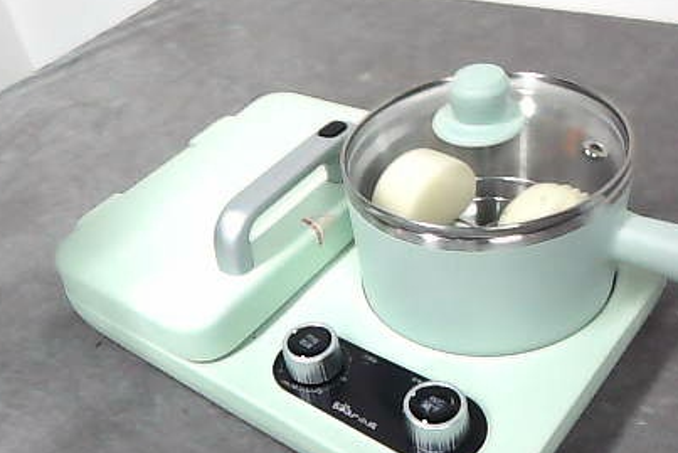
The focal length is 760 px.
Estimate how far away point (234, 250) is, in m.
0.460
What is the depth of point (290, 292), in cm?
48.9
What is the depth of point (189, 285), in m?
0.474
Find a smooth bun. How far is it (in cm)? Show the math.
Location: (423, 182)
Endpoints: (384, 170), (468, 201)
Apparent span = √((468 − 384)² + (201 − 170)²) = 90 px
True span ≈ 5.5 cm
Depth = focal length × true span ÷ apparent span = 760 × 5.5 ÷ 90 = 46.4 cm
